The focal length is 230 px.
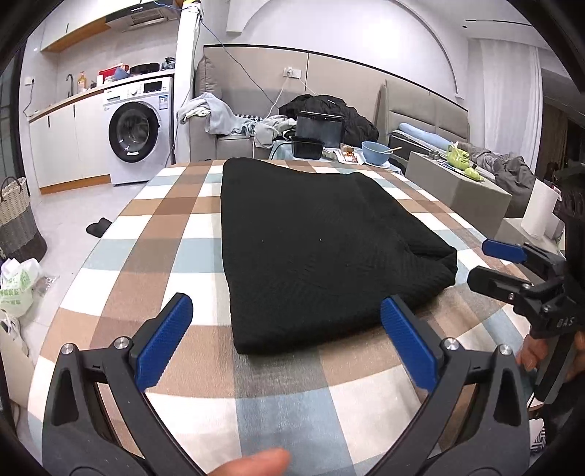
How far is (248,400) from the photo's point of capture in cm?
11.9

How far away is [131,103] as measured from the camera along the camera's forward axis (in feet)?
4.18

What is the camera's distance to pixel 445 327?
0.17 m

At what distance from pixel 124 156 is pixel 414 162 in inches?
82.03

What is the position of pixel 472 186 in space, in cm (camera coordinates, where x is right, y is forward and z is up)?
(71.7, 61.8, 17.0)

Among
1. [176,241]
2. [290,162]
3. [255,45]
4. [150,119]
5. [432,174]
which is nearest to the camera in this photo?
[176,241]

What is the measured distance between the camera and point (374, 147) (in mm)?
1175

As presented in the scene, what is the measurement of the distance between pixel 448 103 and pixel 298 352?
427.1cm

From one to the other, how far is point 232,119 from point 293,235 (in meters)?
1.57

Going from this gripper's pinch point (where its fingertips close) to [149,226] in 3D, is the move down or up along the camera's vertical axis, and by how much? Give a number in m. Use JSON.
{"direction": "up", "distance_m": 0.042}

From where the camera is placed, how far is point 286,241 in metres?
0.24

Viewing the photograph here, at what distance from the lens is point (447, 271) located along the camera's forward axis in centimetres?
19.1

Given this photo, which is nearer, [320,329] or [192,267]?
[320,329]

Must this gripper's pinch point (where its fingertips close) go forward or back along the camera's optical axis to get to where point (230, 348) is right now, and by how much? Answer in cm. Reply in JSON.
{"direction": "forward", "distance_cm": 2.3}

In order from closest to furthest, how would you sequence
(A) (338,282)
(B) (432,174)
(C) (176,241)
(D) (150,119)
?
(A) (338,282), (C) (176,241), (B) (432,174), (D) (150,119)

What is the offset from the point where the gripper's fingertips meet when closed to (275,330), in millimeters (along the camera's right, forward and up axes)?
(-6, 19, -36)

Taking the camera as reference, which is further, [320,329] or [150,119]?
[150,119]

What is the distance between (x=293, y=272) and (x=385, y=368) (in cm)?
12.0

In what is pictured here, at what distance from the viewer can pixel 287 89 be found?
7.233 feet

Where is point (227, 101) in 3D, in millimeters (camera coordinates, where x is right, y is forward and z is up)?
(-609, 2043, 1373)

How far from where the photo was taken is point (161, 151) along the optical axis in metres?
1.60

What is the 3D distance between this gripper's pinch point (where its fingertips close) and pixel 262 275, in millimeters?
72

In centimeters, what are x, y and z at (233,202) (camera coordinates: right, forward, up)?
(-7.1, 30.5, 4.0)

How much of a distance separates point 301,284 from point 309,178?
0.877ft

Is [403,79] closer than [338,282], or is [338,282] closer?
[338,282]

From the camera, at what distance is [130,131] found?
1.45m

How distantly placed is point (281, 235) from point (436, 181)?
838 millimetres
